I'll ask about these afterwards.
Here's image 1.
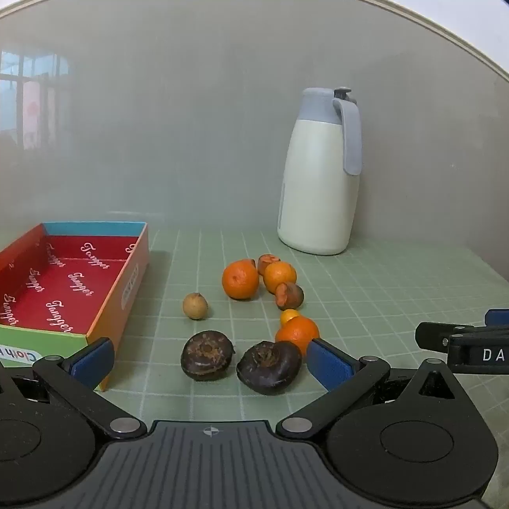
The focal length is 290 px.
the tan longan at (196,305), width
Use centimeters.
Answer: 2.6
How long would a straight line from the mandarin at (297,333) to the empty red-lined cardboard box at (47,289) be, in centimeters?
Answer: 28.7
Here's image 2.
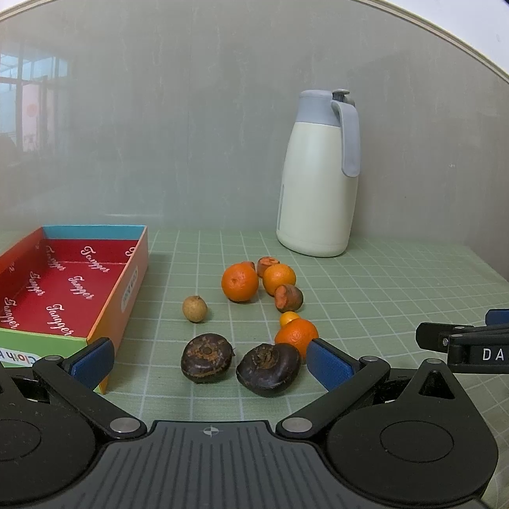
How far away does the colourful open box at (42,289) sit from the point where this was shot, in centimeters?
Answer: 32.6
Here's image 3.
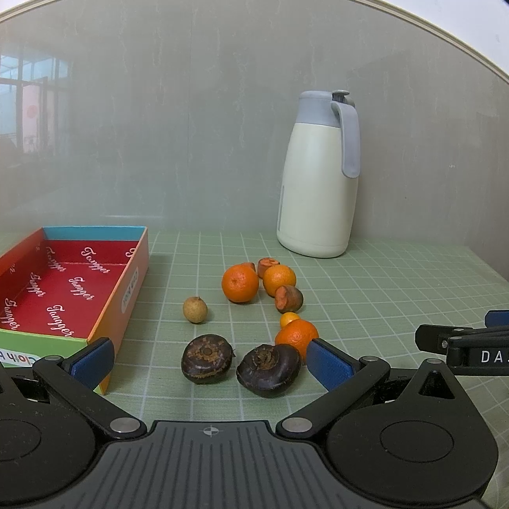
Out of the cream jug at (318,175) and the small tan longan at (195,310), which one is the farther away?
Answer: cream jug
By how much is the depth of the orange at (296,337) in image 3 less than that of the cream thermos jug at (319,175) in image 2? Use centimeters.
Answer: 16.4
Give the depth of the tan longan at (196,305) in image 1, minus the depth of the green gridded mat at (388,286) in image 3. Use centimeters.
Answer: -8.9
